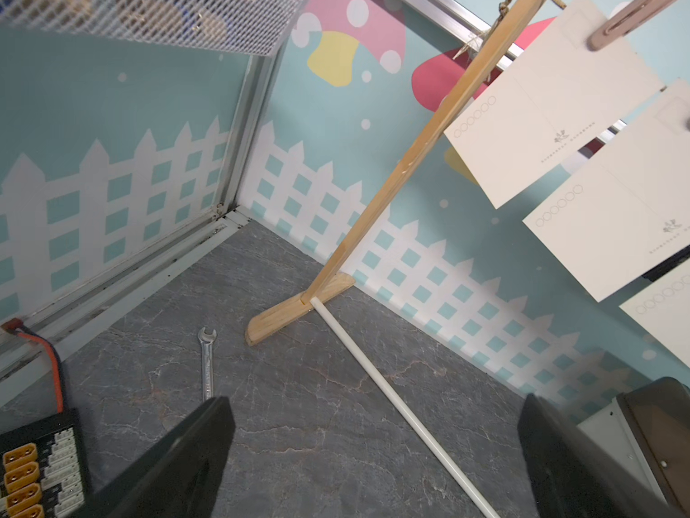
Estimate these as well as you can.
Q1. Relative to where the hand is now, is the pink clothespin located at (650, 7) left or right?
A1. right

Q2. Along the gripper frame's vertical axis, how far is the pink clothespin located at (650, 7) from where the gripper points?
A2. up: 13.1 cm

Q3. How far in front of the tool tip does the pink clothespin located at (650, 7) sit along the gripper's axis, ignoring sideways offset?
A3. 19.8 cm

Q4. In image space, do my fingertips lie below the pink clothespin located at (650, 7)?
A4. yes

